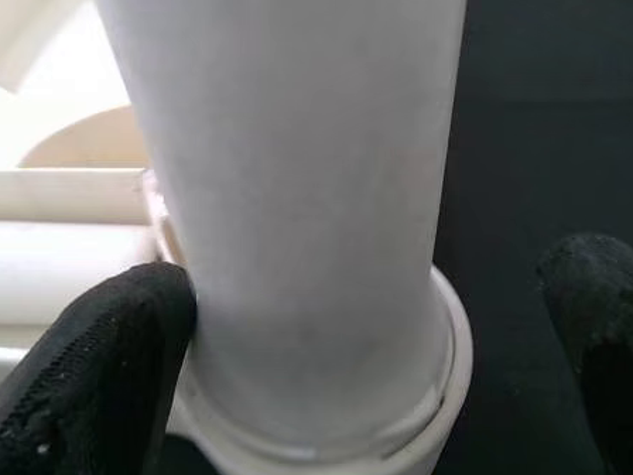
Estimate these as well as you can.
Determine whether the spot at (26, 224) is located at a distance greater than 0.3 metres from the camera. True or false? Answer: False.
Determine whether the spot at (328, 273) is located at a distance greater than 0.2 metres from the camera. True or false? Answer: False.
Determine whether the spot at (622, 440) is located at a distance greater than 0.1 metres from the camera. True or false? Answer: False.
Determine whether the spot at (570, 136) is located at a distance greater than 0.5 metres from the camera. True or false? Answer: False.
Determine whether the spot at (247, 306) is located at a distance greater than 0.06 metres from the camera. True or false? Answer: True.
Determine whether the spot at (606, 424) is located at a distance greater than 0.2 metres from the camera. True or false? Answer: False.
